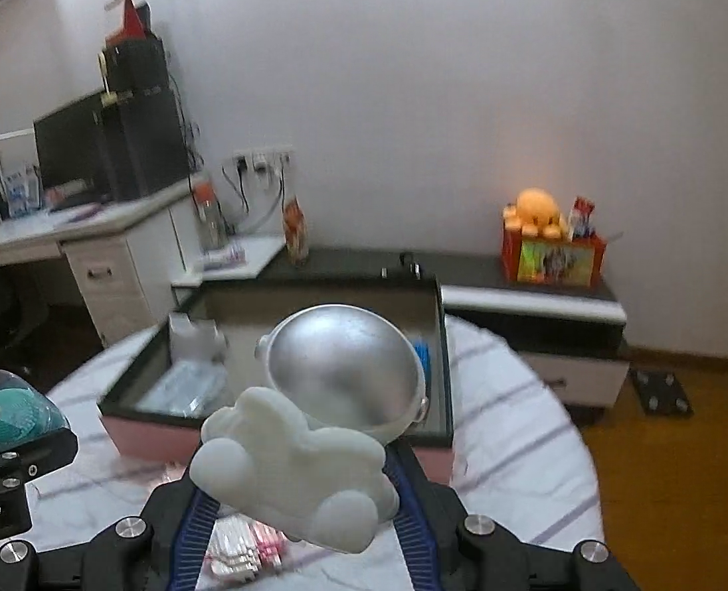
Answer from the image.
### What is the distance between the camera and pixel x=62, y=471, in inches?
10.6 in

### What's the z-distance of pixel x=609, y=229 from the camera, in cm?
131.1 cm

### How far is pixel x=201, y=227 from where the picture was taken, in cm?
145.4 cm

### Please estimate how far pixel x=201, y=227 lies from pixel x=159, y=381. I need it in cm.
121.6 cm

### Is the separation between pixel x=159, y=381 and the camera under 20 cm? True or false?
false

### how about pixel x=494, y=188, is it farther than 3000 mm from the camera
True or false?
false

